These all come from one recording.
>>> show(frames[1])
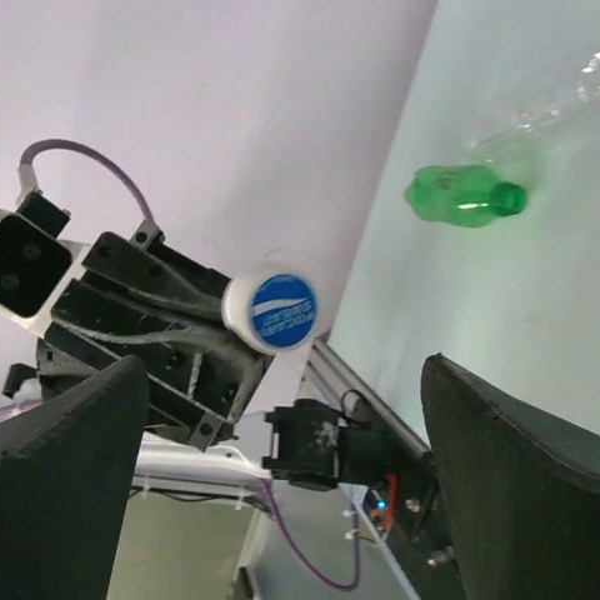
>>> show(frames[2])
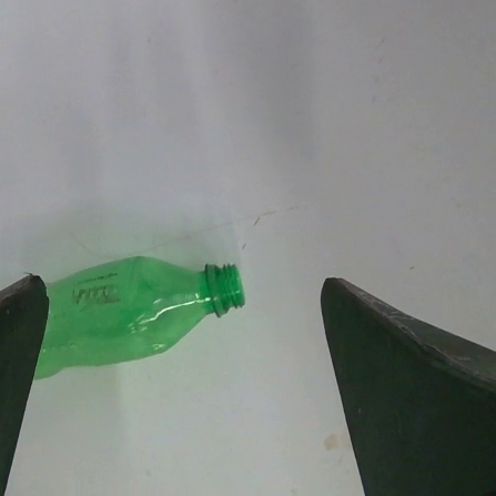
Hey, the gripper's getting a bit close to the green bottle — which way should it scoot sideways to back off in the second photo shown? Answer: Right.
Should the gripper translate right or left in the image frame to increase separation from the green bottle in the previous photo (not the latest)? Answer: Left.
